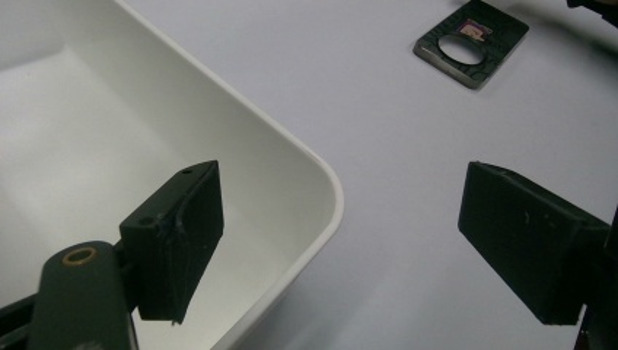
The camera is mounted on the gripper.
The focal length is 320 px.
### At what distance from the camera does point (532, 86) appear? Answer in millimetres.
around 332mm

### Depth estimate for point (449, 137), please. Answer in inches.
around 10.7in

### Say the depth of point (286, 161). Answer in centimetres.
around 12.9cm

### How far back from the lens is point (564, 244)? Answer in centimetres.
around 6.5cm

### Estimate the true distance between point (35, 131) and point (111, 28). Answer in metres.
around 0.101m

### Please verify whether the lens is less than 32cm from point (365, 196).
yep

